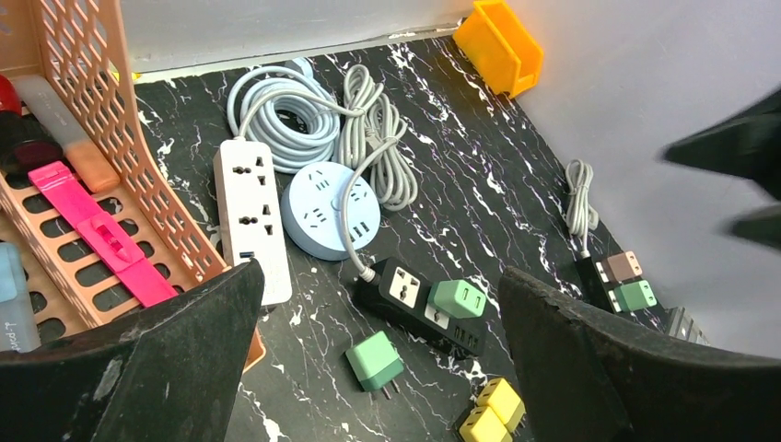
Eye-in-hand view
If this photo were flipped upside down, would the black power strip @ (397, 298) appear below the white power strip @ (248, 200)?
Answer: No
If I flick the white power strip @ (248, 200) sideways toward whichever left-or-right border of the image is farthest, does it go left or right?
Answer: Right
Scanning the photo from top to bottom, which of the green cube @ (457, 298) or the white power strip @ (248, 200) would you reach first?
Answer: The white power strip
Suppose a haze effect is added that grows stronger toward the bottom of the picture; which of the green cube @ (457, 298) or the white adapter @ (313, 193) looks hazier?
Answer: The green cube
Swinging the camera to the left, is the white power strip @ (248, 200) lost from view later or earlier than the middle of the current shot?
Answer: Later
If someone meant to list the green cube @ (457, 298) and the white adapter from right to left but mistakenly went left to right, which would they name first, the white adapter or the green cube @ (457, 298)?
Answer: The white adapter
